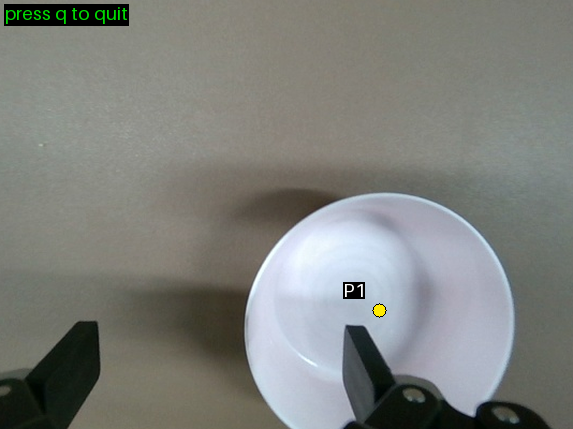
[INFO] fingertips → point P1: 9.3 cm
